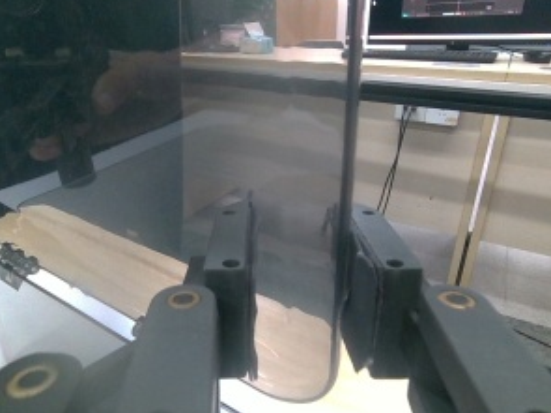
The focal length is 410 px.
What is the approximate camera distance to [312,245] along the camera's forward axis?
0.304 ft

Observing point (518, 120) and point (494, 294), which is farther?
point (494, 294)

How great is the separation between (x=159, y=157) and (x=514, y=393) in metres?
0.110

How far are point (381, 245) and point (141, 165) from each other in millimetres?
91

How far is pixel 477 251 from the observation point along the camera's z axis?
4.174 ft

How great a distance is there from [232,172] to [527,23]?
1497 millimetres

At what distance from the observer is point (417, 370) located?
7.2 cm

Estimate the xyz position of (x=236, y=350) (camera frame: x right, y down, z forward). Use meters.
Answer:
(-0.008, 0.028, 0.078)

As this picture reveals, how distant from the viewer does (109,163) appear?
15.4 cm

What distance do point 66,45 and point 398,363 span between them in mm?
139

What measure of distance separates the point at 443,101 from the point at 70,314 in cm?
80.6

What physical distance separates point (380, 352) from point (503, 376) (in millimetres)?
28

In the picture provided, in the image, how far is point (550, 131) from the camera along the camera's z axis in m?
1.061

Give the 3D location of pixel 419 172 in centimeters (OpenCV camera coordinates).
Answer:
(43.3, -10.1, 124.4)

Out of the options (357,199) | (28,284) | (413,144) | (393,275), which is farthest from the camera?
(357,199)

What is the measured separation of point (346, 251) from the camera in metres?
0.090

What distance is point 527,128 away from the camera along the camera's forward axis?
1083 mm

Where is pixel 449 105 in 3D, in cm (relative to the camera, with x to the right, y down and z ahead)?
(33.9, -19.7, 80.8)

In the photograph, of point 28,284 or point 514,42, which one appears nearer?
point 28,284

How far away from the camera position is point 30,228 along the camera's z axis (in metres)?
0.192

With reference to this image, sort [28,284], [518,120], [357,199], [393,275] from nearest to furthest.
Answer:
1. [393,275]
2. [28,284]
3. [518,120]
4. [357,199]

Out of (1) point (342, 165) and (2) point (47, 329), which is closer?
(1) point (342, 165)

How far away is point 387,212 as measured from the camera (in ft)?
4.413
